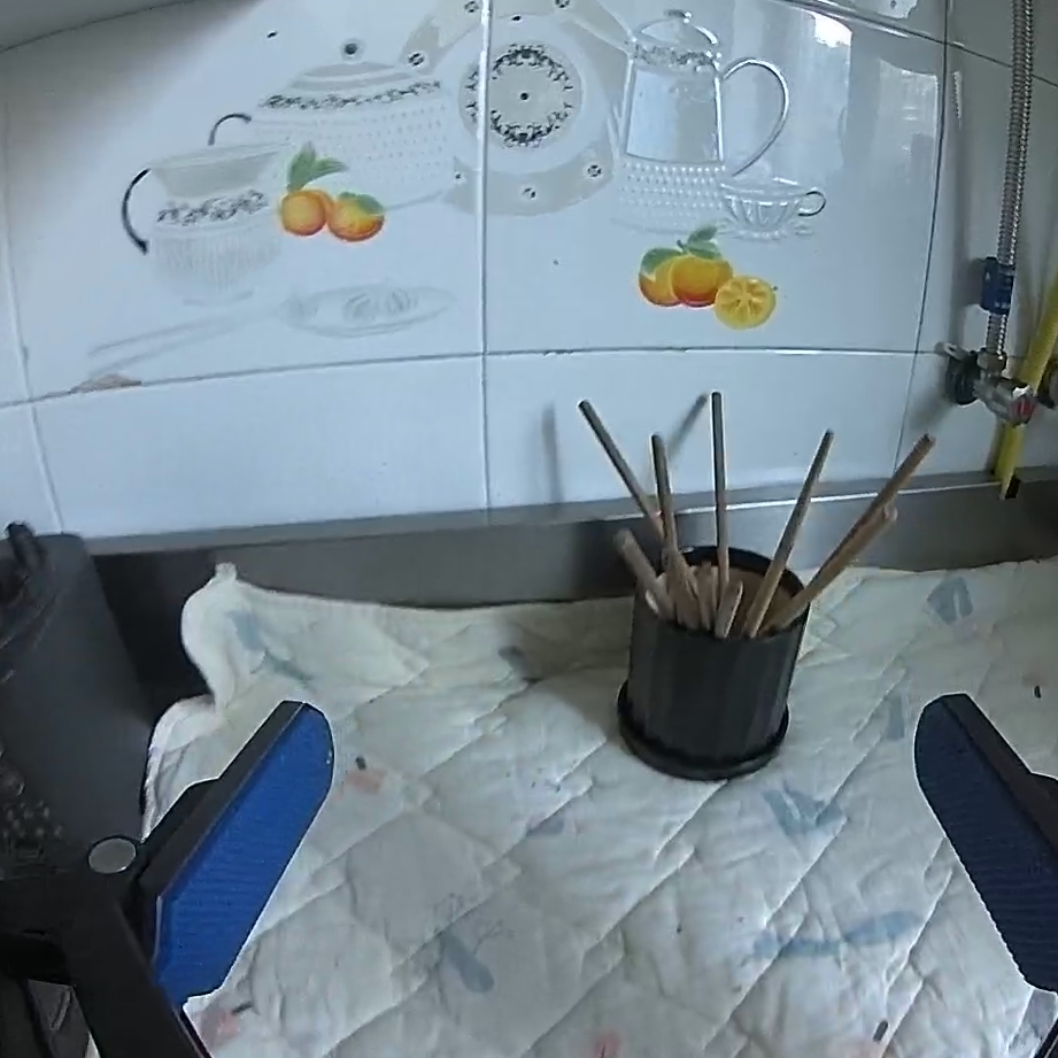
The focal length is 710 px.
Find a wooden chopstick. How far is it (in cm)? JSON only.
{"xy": [775, 571], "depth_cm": 42.4}
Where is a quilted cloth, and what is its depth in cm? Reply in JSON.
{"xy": [526, 955], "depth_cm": 29.7}
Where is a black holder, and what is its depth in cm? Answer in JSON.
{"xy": [705, 711], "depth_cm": 40.0}
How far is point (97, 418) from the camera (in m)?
0.38
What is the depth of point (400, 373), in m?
0.43
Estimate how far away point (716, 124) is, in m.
0.41
